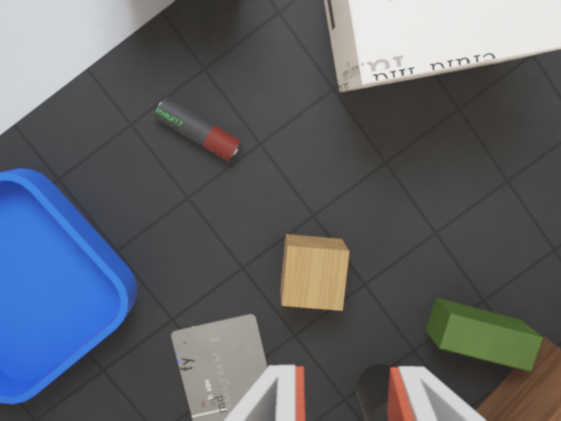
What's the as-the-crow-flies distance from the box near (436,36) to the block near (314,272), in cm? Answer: 14.4 centimetres
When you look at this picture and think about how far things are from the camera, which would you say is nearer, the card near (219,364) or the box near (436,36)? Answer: The box
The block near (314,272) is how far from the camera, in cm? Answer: 35.2 centimetres
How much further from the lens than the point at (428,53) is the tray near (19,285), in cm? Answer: 10.1 centimetres
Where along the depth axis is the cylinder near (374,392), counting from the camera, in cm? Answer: 36.5 centimetres
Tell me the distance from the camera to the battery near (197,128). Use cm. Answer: 35.9 centimetres
